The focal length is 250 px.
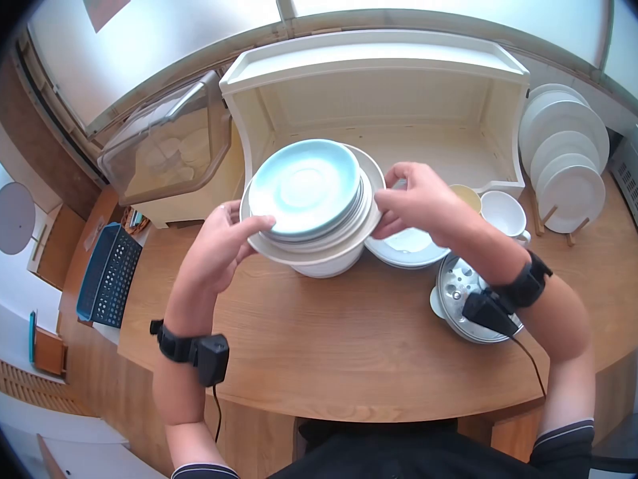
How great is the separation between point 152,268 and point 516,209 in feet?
2.660

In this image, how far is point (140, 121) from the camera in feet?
1.149

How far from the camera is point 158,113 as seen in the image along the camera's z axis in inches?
13.19

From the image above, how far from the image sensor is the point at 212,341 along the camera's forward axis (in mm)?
223

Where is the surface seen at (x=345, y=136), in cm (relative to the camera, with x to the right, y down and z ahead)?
(6.7, -26.9, 60.4)

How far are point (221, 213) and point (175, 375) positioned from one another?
19.7cm

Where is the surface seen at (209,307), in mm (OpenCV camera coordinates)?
(-122, 75, 247)

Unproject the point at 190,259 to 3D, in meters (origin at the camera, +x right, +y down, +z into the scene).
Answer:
(-0.127, 0.019, 0.220)

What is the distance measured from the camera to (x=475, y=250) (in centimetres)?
19.0

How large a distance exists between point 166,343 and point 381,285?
33.2cm

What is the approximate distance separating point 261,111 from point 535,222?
2.221 ft

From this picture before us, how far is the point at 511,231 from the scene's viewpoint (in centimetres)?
36.4

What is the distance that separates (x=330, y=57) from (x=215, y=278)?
1.207 ft

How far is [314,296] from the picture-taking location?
1.363 ft

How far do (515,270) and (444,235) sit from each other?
0.079 m

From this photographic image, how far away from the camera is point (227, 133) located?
0.442m

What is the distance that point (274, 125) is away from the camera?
589 millimetres

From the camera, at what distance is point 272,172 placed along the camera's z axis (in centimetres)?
30.5
